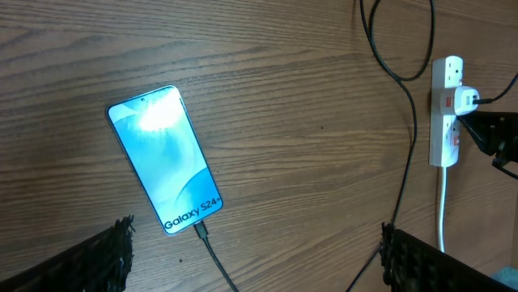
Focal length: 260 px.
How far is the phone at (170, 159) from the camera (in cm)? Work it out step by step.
Physical size ≈ 15.6 cm
Edge pixels: (138, 95), (200, 220)
Size in the image = √((200 − 138)² + (220 − 95)²) = 140 px
Depth = focal length × physical size ÷ size in the image = 260 × 15.6 ÷ 140 = 29.0 cm
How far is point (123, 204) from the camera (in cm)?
28.5
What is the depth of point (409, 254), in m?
0.079
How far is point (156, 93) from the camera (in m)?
0.278
